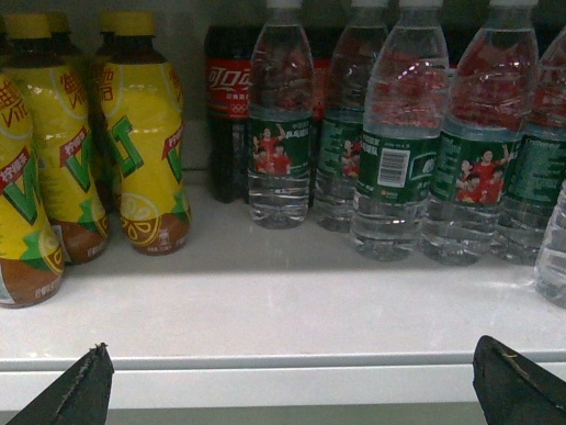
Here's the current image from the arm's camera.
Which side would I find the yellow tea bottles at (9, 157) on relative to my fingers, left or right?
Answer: The yellow tea bottles at (9, 157)? left.
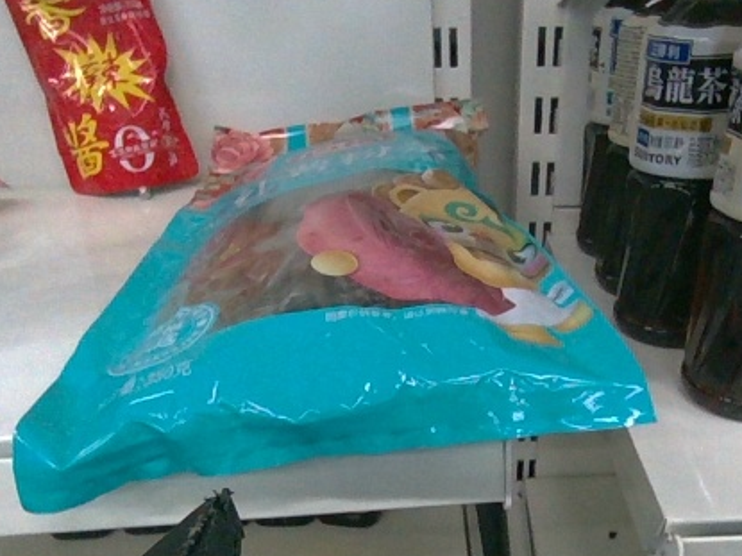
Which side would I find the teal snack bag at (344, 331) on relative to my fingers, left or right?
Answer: The teal snack bag at (344, 331)? left.
